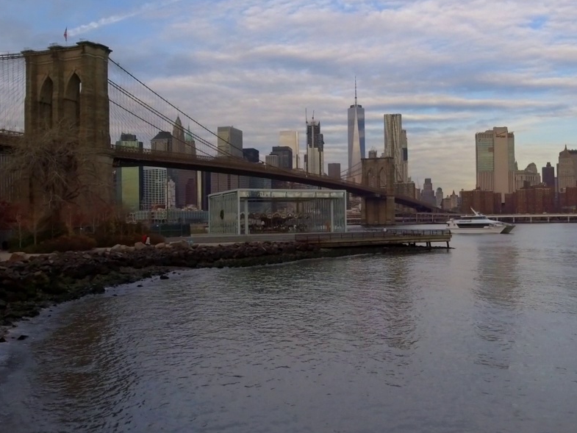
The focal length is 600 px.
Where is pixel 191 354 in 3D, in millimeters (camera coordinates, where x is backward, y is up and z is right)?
(-14940, -3363, -2331)

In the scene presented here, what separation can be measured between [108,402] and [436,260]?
37.8 metres

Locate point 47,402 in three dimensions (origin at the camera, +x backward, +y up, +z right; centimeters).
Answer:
(-1133, -336, -432)

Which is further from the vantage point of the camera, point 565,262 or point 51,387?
point 565,262

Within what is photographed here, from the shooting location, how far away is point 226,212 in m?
66.4

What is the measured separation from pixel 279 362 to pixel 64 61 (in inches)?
1946

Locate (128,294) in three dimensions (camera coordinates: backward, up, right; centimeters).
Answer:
(-2620, -330, -667)

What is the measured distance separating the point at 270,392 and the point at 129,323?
8729mm

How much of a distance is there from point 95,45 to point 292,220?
2903cm

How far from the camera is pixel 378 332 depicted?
17.3 m

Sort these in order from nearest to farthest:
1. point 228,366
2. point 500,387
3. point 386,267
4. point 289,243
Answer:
point 500,387 < point 228,366 < point 386,267 < point 289,243

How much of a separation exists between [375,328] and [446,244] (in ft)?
169

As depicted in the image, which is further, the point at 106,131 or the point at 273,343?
the point at 106,131

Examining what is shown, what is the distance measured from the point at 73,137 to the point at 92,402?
33242 mm

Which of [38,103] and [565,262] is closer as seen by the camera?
[565,262]

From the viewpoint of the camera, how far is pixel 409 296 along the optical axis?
25030mm

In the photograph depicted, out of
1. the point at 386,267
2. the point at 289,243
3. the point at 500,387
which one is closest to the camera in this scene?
the point at 500,387

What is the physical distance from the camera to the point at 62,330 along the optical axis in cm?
1803

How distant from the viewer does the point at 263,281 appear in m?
32.0

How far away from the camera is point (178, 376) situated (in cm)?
1299

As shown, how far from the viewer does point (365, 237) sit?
5674cm

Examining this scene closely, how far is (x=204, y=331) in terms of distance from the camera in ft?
58.8

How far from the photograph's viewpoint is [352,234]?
56055 mm
